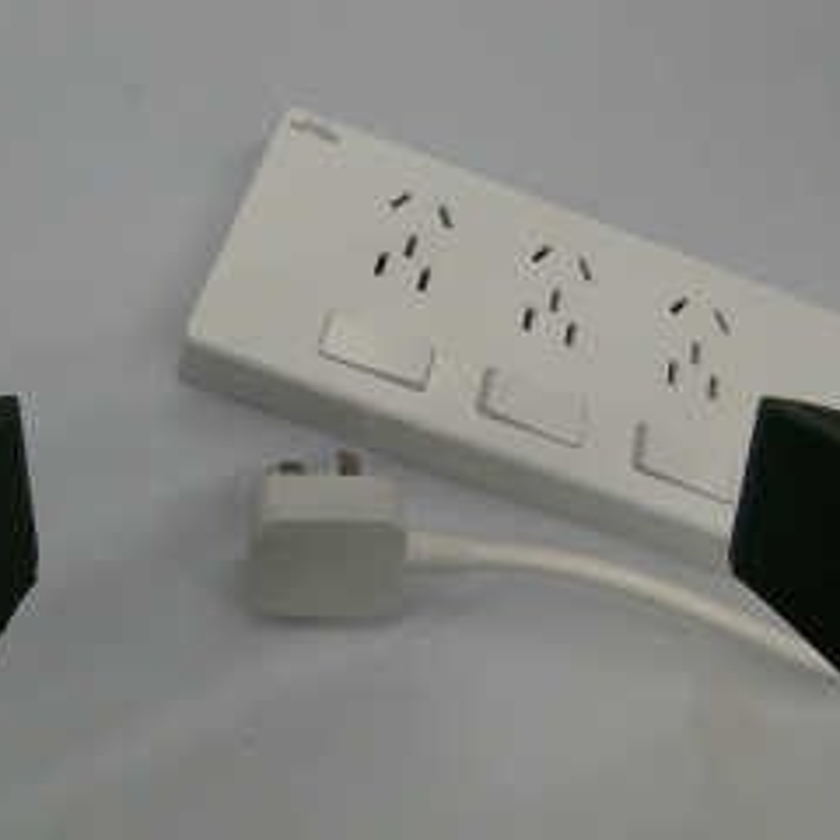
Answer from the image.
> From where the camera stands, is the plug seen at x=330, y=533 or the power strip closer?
plug
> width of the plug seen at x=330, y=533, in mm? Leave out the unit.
35
